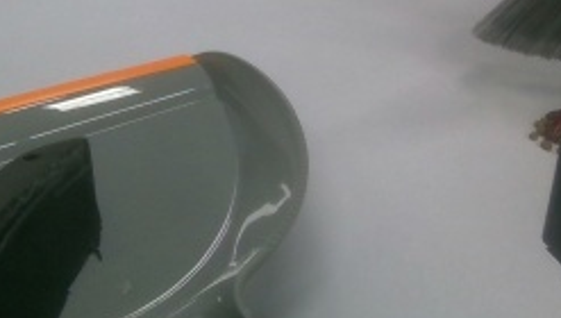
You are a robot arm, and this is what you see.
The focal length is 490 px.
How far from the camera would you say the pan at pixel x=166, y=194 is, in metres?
approximately 0.191 metres
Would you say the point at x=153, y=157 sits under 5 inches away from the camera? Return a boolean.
false
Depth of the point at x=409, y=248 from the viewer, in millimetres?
approximately 191 millimetres
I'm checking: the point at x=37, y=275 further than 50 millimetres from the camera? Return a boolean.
true
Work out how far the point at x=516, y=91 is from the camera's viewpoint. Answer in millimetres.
approximately 286 millimetres
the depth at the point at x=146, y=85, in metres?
approximately 0.234 metres
